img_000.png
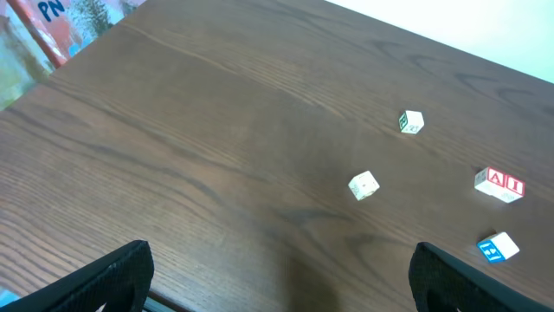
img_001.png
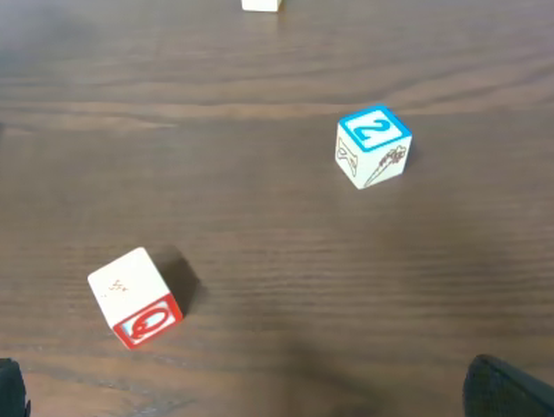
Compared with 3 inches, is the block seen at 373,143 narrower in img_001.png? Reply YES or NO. YES
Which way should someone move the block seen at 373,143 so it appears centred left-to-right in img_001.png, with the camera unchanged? left
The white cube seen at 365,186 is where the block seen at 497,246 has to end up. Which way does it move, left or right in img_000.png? left
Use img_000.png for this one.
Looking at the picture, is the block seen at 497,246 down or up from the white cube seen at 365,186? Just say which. down
